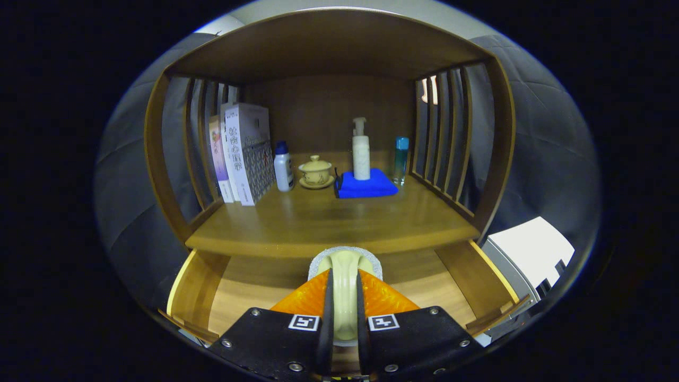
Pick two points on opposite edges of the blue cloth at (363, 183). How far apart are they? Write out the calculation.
Actual size: about 14.0 cm
Edge pixels: (334, 186), (390, 181)
Apparent size = sqrt((390 - 334)^2 + (186 - 181)^2) = 56 px
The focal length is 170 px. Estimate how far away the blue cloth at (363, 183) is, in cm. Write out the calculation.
Depth = focal length * actual size / apparent size = 170 * 14.0 / 56 = 42.5 cm
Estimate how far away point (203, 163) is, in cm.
28.0
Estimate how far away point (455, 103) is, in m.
0.253
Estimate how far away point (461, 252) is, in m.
0.261
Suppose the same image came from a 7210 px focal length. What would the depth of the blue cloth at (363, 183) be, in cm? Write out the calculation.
Depth = focal length * actual size / apparent size = 7210 * 14.0 / 56 = 1802.5 cm
